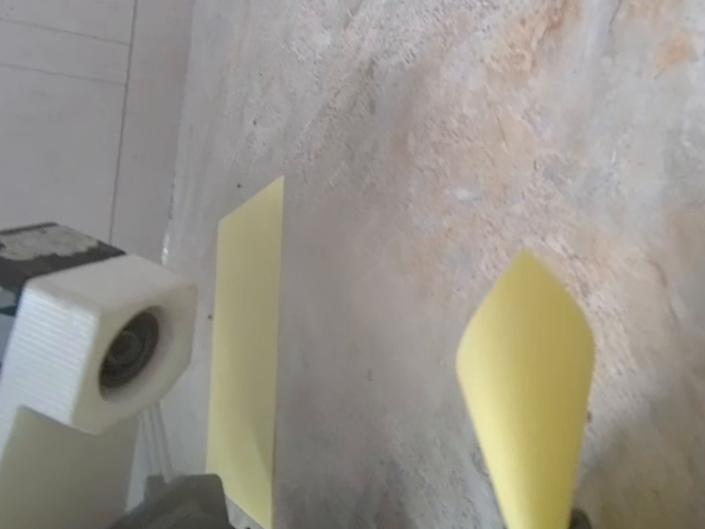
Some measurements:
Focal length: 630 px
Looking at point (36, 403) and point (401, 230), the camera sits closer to point (36, 403).
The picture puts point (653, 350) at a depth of 0.099 meters.
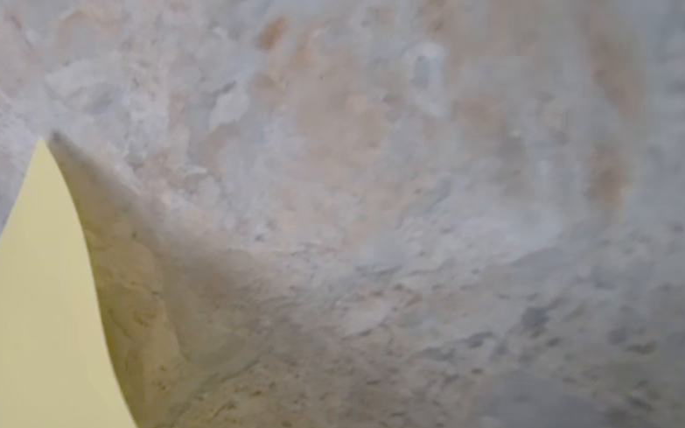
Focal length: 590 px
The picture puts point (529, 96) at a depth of 0.095 meters.
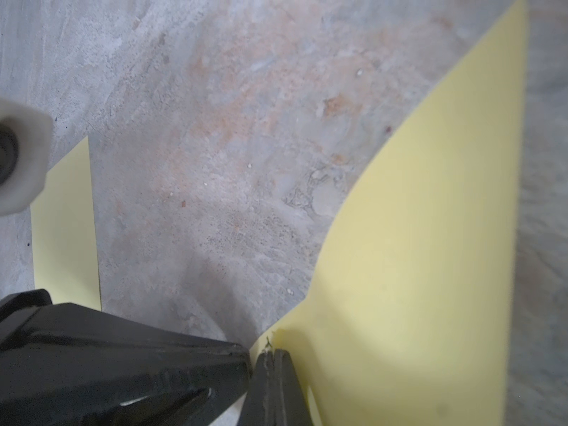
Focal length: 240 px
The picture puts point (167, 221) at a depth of 0.139 meters.
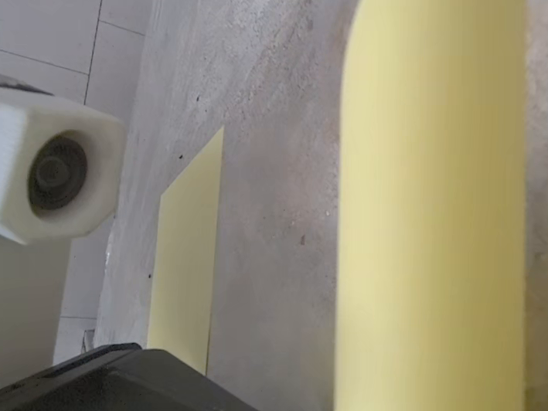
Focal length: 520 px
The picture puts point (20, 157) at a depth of 0.148 meters.
